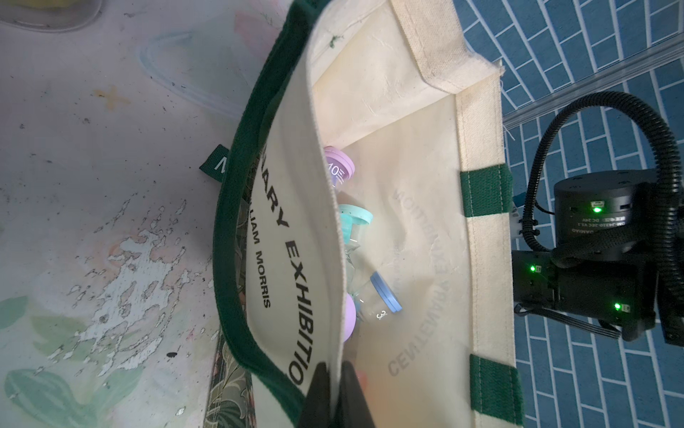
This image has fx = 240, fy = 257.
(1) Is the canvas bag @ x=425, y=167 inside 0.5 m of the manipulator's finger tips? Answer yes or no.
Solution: yes
